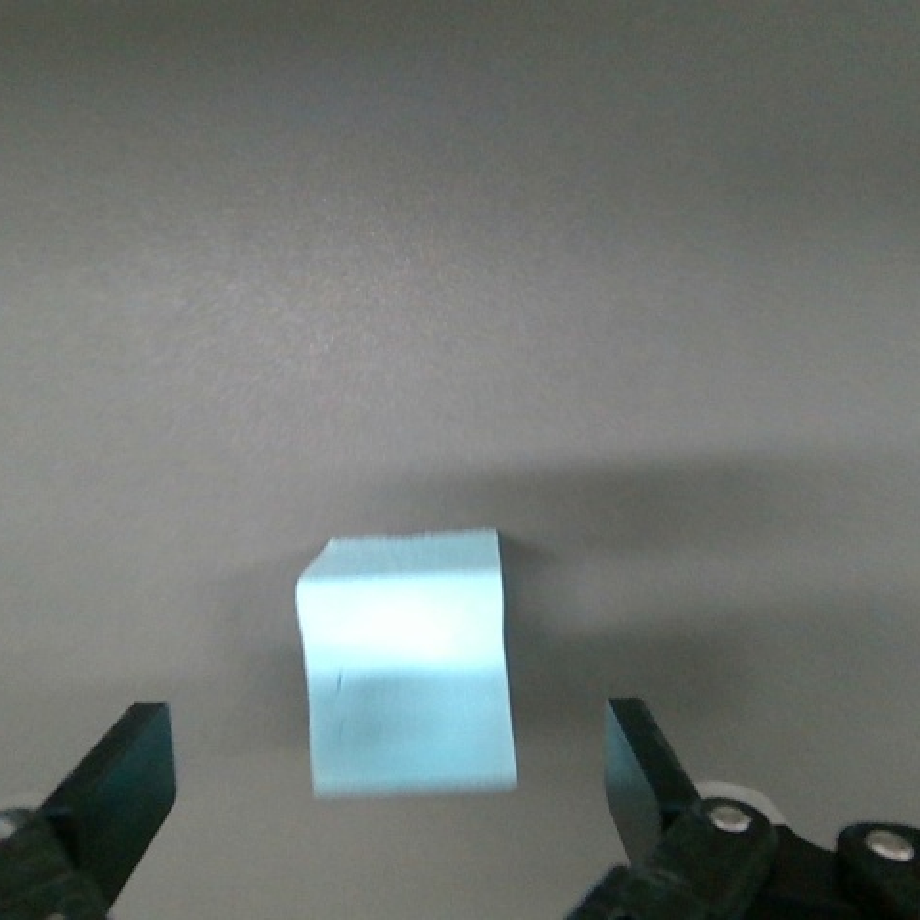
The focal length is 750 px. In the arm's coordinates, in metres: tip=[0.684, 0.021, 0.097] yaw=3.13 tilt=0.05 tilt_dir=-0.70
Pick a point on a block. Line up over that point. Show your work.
Block: pixel (407, 662)
Where the gripper would land: (407, 686)
Gap right in the image ≈ 0.001 m
Gap up in the image ≈ 0.007 m
Image right, in the arm's axes = (cos(yaw), sin(yaw)) = (cos(3.13), sin(3.13)) = (-1.000, 0.012)
Image up, in the arm's axes = (-sin(yaw), cos(yaw)) = (-0.012, -1.000)
Move = gap right · image right + gap up · image up = 0.001 · (-1.000, 0.012) + 0.007 · (-0.012, -1.000) = (-0.001, -0.007) m
Goal = tip + move = (0.684, 0.021) + (-0.001, -0.007) = (0.683, 0.014) m
Distance to move = √((-0.001)² + (-0.007)²) = 0.007 m
Lined up before the move (within 0.02 m)? 0.007 < 0.02, so yes
